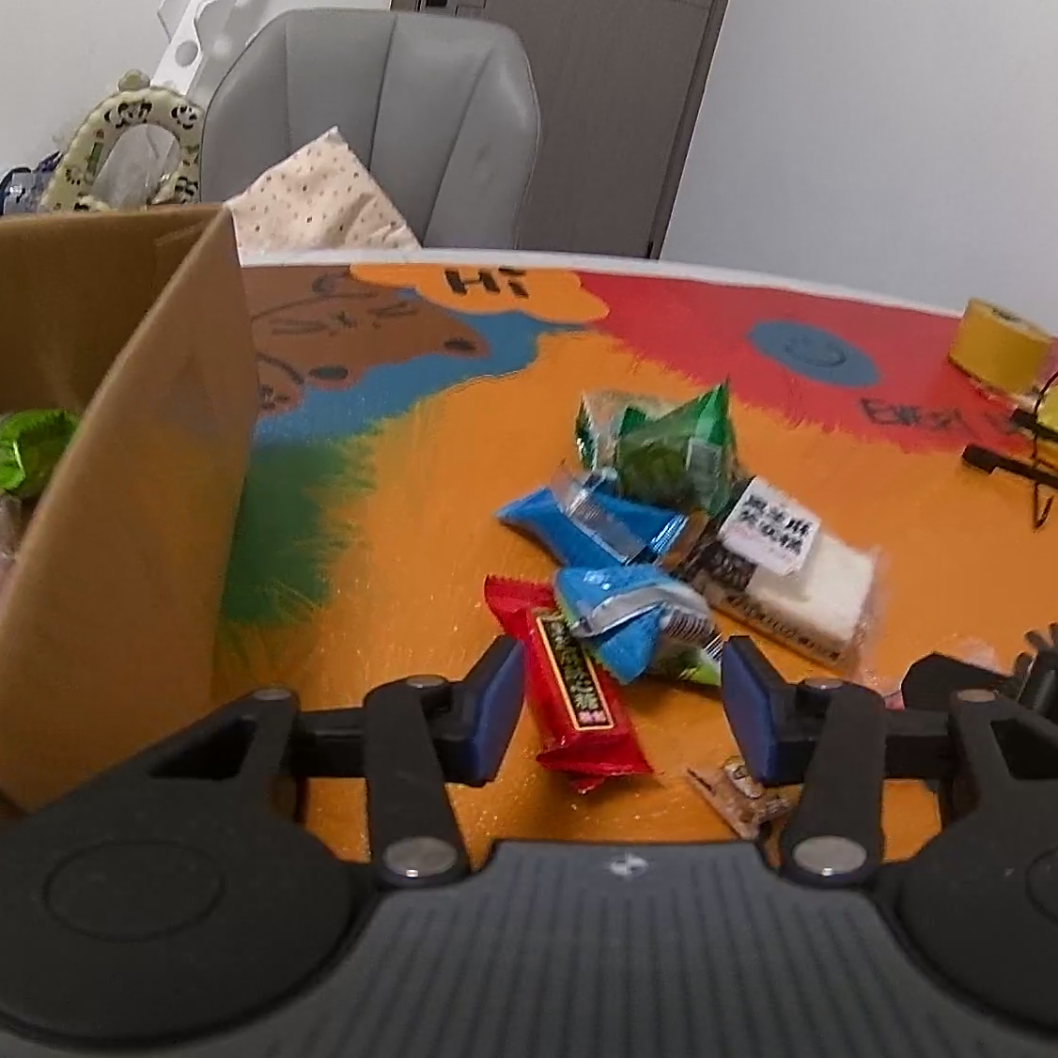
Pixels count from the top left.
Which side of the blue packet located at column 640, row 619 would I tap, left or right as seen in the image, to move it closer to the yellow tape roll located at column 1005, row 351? left
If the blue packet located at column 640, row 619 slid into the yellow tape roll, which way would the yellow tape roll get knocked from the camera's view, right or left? right
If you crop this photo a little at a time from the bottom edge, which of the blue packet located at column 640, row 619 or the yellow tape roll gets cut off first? the blue packet
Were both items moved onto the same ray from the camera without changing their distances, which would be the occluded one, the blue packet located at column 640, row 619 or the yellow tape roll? the yellow tape roll
